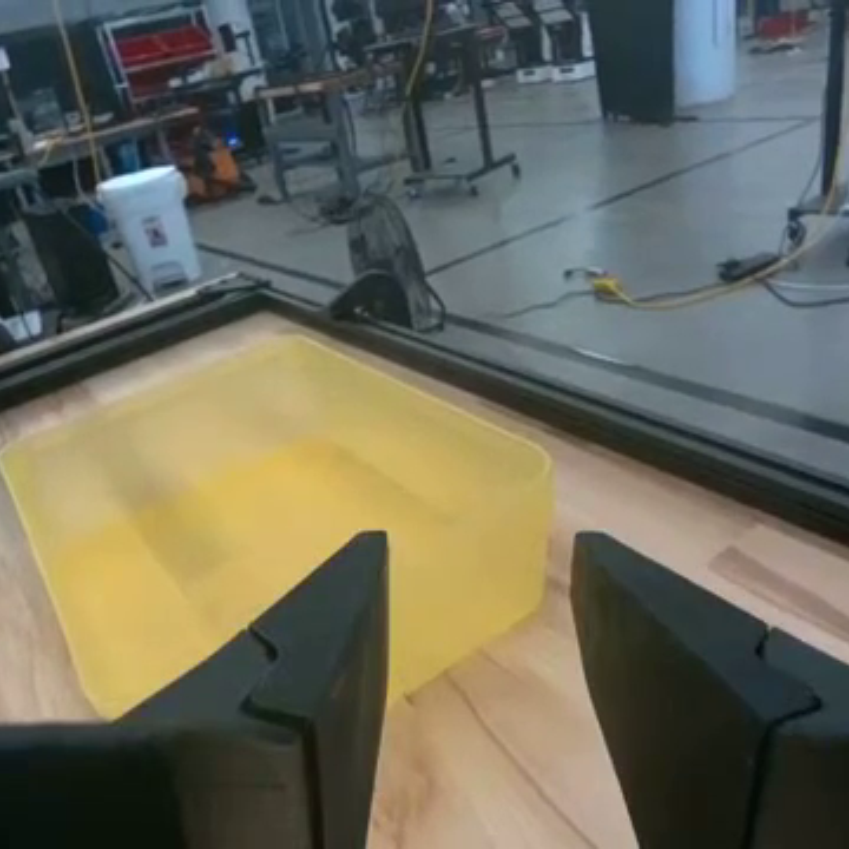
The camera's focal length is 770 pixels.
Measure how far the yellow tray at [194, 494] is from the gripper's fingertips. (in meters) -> It measures 0.383 meters.
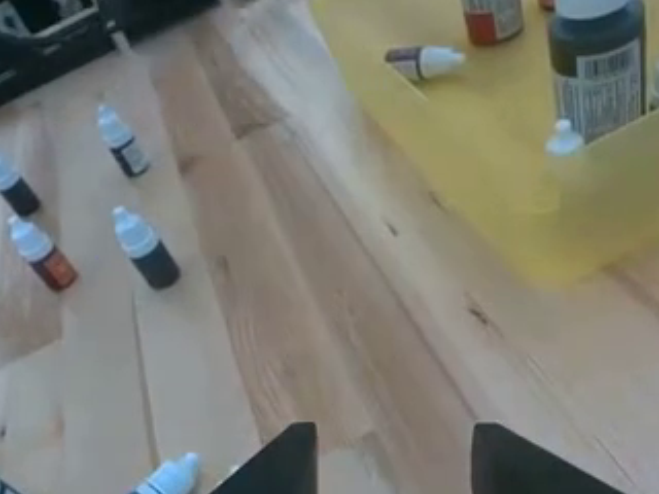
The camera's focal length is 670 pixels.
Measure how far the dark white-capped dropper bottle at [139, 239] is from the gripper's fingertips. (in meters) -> It measures 0.263 meters.
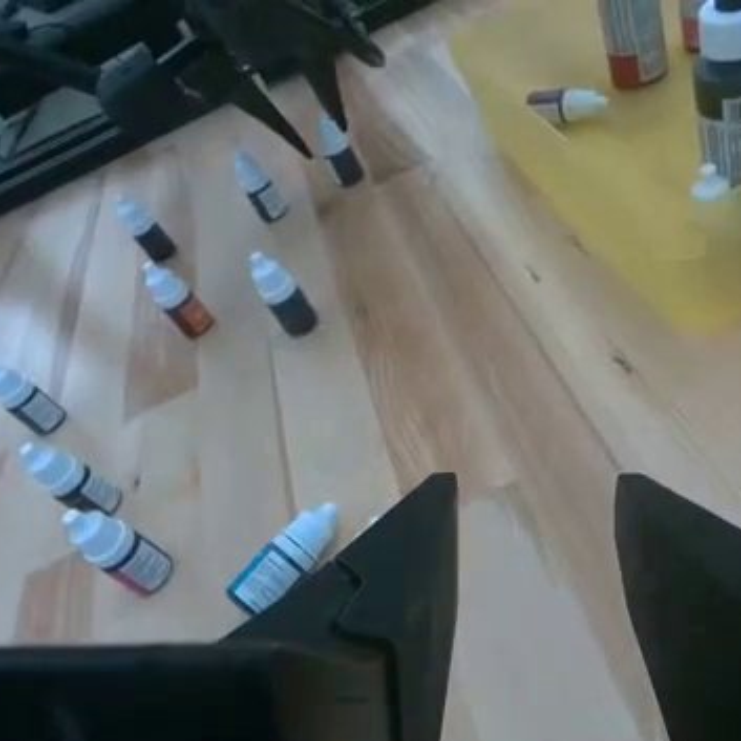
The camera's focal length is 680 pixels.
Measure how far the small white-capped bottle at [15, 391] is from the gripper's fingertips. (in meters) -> It measures 0.355 meters.
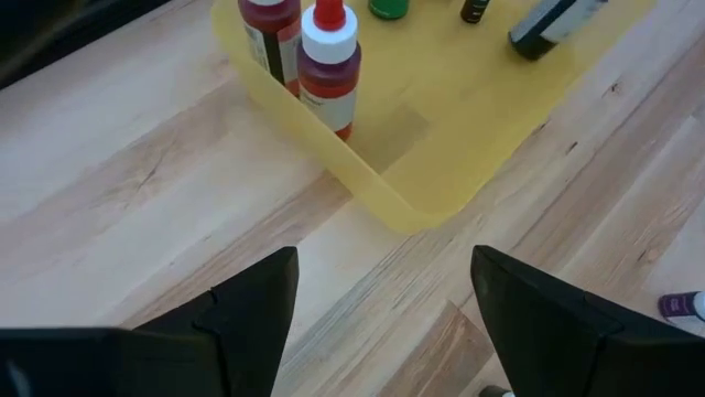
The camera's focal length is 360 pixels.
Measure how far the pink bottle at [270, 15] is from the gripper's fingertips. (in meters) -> It measures 0.151 meters.
